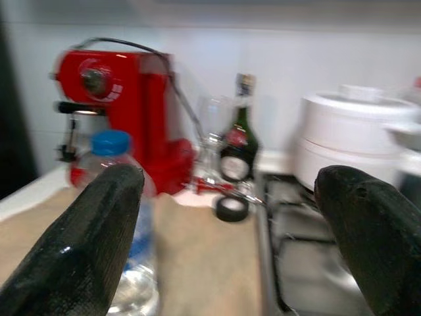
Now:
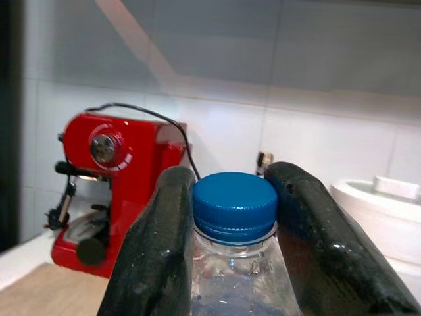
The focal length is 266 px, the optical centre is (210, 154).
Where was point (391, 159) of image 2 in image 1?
[365, 70]
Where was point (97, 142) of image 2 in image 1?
[86, 76]
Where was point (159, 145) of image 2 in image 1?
[143, 74]
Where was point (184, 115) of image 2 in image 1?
[167, 45]
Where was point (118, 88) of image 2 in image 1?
[99, 23]
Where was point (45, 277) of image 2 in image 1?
[67, 195]
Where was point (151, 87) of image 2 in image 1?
[131, 19]
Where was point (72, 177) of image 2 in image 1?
[72, 114]
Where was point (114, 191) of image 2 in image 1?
[111, 120]
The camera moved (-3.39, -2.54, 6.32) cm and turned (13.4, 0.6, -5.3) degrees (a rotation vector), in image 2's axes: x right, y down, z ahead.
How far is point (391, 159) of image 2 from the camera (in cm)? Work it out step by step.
Match in image 1: (365, 70)
Lens distortion: small
With the camera's turn undone = (365, 70) rotated by (-13.4, -0.6, 5.3) degrees = (359, 149)
Parallax in x = 359 − 391 = -32 px
Pixels from centre = 359 − 210 = 149 px
Depth = (focal length × move right − pixels from centre × move ahead) ÷ parallax = (266 × (-3.39) − 149 × 6.32) ÷ (-32) = (-901.74 − 941.68) ÷ (-32) = -1843.42 ÷ (-32) = 57.6 cm
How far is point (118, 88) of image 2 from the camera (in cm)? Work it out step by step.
Match in image 1: (99, 23)
Lens distortion: small
With the camera's turn undone = (99, 23) rotated by (-13.4, -0.6, 5.3) degrees = (114, 84)
Parallax in x = 114 − 118 = -4 px, too small to triangulate
Estimated depth ≈ 64.1 cm
